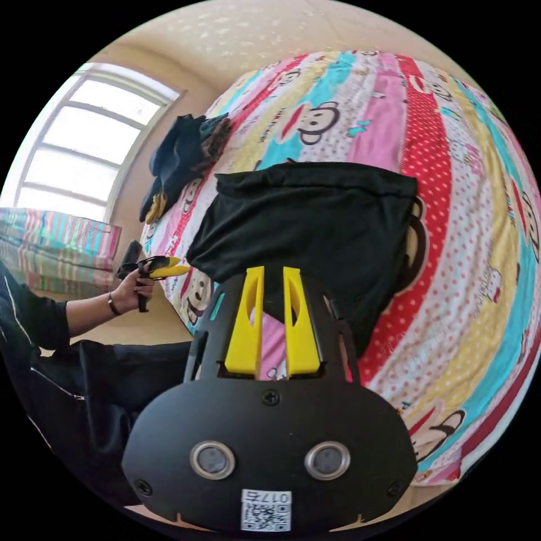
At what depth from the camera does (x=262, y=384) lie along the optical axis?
4.8 cm

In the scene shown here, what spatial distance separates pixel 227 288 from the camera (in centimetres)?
9.6

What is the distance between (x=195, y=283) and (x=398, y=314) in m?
0.381

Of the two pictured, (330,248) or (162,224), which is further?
(162,224)

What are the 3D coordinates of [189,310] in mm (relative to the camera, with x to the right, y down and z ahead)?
(-199, 81, 349)

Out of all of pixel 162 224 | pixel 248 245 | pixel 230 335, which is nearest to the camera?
pixel 230 335

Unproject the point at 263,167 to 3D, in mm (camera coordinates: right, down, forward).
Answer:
(-15, -228, 285)

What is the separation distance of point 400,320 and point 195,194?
56.5 centimetres

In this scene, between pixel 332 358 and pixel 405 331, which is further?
pixel 405 331

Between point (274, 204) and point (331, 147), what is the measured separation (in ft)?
0.504

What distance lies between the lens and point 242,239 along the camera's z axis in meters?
0.275

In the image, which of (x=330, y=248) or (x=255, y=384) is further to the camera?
(x=330, y=248)

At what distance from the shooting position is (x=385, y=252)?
6.13 inches

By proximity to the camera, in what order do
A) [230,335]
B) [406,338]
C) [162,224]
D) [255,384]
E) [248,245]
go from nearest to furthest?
[255,384], [230,335], [406,338], [248,245], [162,224]

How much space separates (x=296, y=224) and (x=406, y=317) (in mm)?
193

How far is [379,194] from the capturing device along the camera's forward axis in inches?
6.51

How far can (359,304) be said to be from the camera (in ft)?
0.551

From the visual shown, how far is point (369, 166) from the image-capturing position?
174 mm

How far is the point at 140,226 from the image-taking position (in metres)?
0.878

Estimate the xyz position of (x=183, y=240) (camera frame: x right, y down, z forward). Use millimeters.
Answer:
(-253, -103, 411)

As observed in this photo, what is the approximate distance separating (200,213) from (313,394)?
44.3 cm

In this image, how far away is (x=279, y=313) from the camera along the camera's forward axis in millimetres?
228

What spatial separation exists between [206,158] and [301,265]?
1.424 ft
